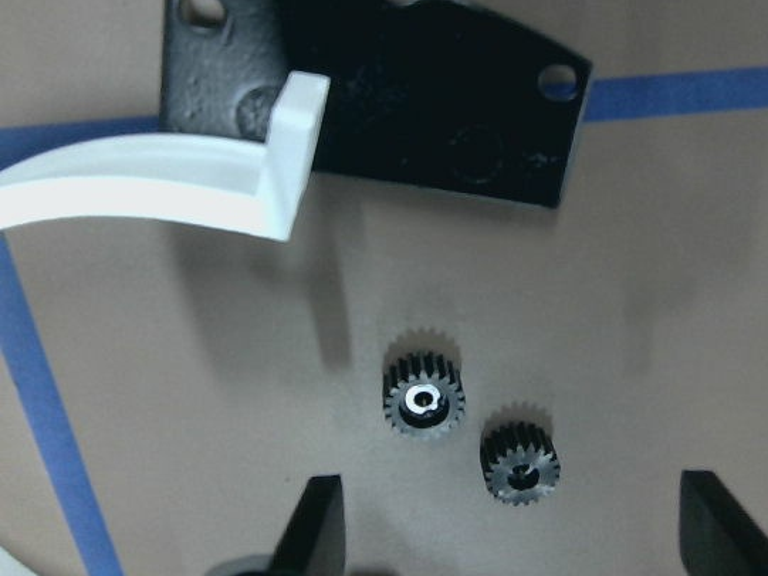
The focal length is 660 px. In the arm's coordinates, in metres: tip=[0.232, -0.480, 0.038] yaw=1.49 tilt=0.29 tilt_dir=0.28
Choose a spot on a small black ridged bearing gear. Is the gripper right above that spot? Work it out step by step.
Small black ridged bearing gear: pixel (420, 389)
Spot straight below the gripper: (484, 399)
Offset right in the image ~ -0.020 m
Offset up in the image ~ 0.009 m
Image right, in the arm's axes = (cos(yaw), sin(yaw)) = (cos(1.49), sin(1.49)) = (0.081, 0.997)
Image up, in the arm's axes = (-sin(yaw), cos(yaw)) = (-0.997, 0.081)
Move = offset right * image right + offset up * image up = -0.020 * (0.081, 0.997) + 0.009 * (-0.997, 0.081) = (-0.011, -0.019) m
Goal = tip + move = (0.232, -0.480) + (-0.011, -0.019) = (0.221, -0.499) m
Length of the move = sqrt((-0.011)**2 + (-0.019)**2) = 0.022 m
Lined up (within 0.02 m)? 0.022 >= 0.02, so no
